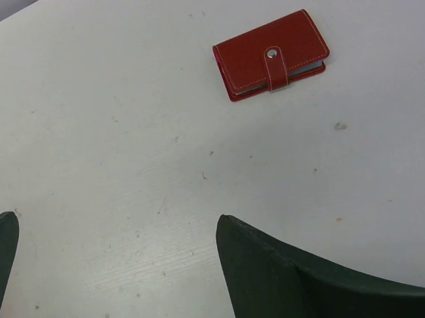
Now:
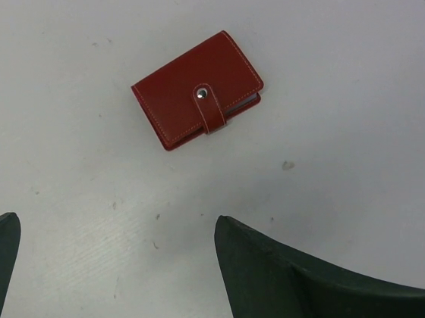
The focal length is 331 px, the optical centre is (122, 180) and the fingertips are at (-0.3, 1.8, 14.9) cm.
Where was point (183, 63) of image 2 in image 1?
[261, 31]
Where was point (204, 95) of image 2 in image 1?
[273, 55]
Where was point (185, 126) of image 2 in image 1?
[251, 80]
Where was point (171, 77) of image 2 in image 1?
[248, 40]
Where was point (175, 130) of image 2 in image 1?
[242, 82]
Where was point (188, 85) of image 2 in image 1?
[261, 46]
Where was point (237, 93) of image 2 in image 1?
[303, 57]
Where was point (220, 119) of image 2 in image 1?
[284, 77]
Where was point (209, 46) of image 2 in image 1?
[287, 20]
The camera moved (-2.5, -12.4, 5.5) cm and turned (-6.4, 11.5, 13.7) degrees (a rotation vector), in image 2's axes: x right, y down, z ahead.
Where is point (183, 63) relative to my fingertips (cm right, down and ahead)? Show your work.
Same point in image 1: (261, 31)
Lens distortion: small
With the camera's turn undone = (261, 31) rotated by (6.4, -11.5, -13.7) degrees = (152, -28)
Parallax in y = -28 - 63 = -91 px
Pixels from centre = -28 - 180 = -208 px
Depth = (focal length × move down - pixels from centre × move ahead) / parallax = (331 × (-12.4) - (-208) × 5.5) / (-91) = (-4104.4 - (-1144)) / (-91) = -2960.4 / (-91) = 32.5 cm
Right of the camera = (x - centre x) × depth / focal length = (183 - 122) × 32.5 / 331 = 6.0 cm
Down from the camera = (y - centre y) × depth / focal length = (63 - 180) × 32.5 / 331 = -11.5 cm
Offset = (right, down, depth) - fingertips = (6.0, -11.5, 32.5) - (-0.3, 1.8, 14.9) = (6.3, -13.3, 17.6) cm
Between the fingers? no
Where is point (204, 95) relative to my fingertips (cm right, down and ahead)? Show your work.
Same point in image 1: (273, 55)
Lens distortion: small
With the camera's turn undone = (273, 55) rotated by (6.4, -11.5, -13.7) degrees = (168, -5)
Parallax in y = -5 - 95 = -100 px
Pixels from centre = -5 - 180 = -185 px
Depth = (focal length × move down - pixels from centre × move ahead) / parallax = (331 × (-12.4) - (-185) × 5.5) / (-100) = (-4104.4 - (-1017.5)) / (-100) = -3086.9 / (-100) = 30.9 cm
Right of the camera = (x - centre x) × depth / focal length = (204 - 122) × 30.9 / 331 = 7.7 cm
Down from the camera = (y - centre y) × depth / focal length = (95 - 180) × 30.9 / 331 = -7.9 cm
Offset = (right, down, depth) - fingertips = (7.7, -7.9, 30.9) - (-0.3, 1.8, 14.9) = (8.0, -9.7, 16.0) cm
Between the fingers? no
